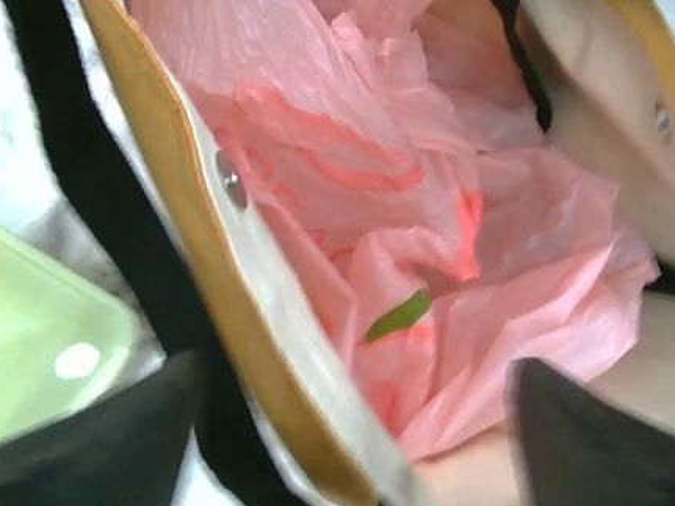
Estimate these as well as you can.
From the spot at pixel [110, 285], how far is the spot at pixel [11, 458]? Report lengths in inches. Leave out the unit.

12.6

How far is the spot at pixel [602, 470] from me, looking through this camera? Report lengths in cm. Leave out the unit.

8.4

